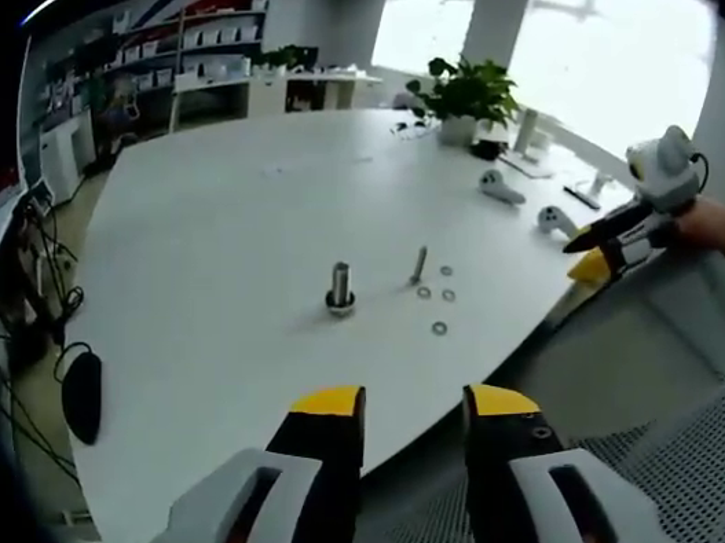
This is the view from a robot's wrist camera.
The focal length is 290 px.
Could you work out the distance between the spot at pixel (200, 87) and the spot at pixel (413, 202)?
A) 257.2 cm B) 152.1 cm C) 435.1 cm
A
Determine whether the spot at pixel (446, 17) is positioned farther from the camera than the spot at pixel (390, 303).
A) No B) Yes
B
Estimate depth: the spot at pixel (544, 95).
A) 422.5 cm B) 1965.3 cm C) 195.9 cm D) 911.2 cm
C
